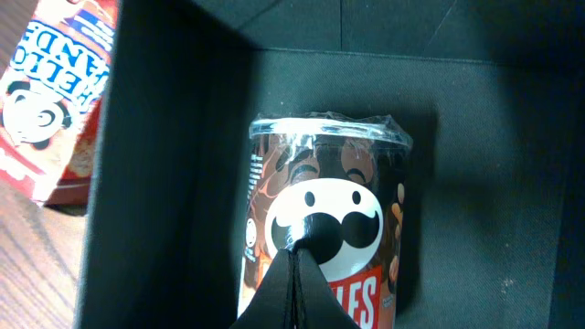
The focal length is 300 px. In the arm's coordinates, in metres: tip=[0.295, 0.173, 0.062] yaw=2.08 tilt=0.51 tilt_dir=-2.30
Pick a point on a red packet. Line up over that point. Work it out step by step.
Red packet: at (53, 80)
Where the gripper would land: (313, 232)
Error right in the image ≈ -0.126 m
Error up in the image ≈ 0.077 m
Image right, in the arm's axes = (cos(yaw), sin(yaw)) = (cos(2.08), sin(2.08)) = (-0.487, 0.873)
Image up, in the arm's axes = (-sin(yaw), cos(yaw)) = (-0.873, -0.487)
Move = error right × image right + error up × image up = -0.126 × (-0.487, 0.873) + 0.077 × (-0.873, -0.487) = (-0.006, -0.147) m
Goal = tip + move = (0.295, 0.173) + (-0.006, -0.147) = (0.289, 0.026) m
Length of the move = √((-0.006)² + (-0.147)²) = 0.147 m
Already lined up (within 0.02 m)? 0.147 ≥ 0.02, so no
